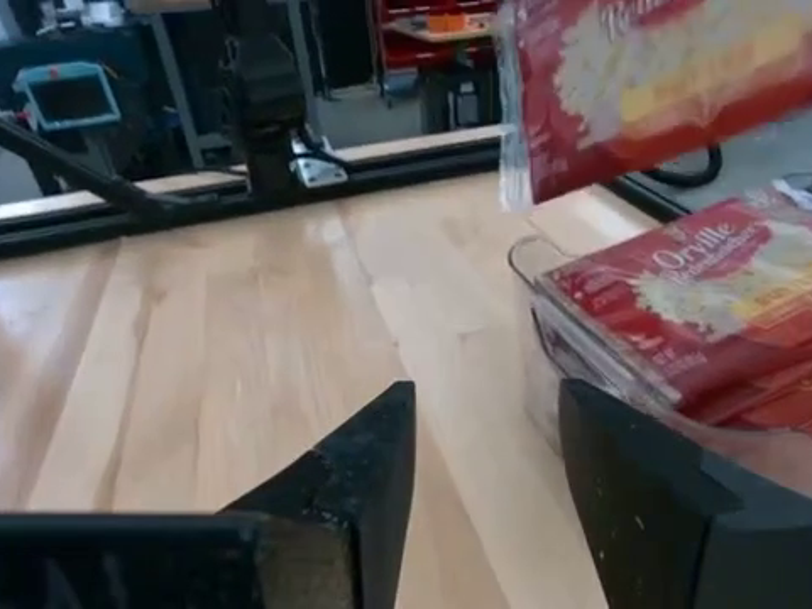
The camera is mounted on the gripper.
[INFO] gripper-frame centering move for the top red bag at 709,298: right by 11.4 centimetres and down by 2.6 centimetres
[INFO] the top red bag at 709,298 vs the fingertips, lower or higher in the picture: higher
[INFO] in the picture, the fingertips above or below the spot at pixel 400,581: above
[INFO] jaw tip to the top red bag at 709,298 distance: 17.7 centimetres
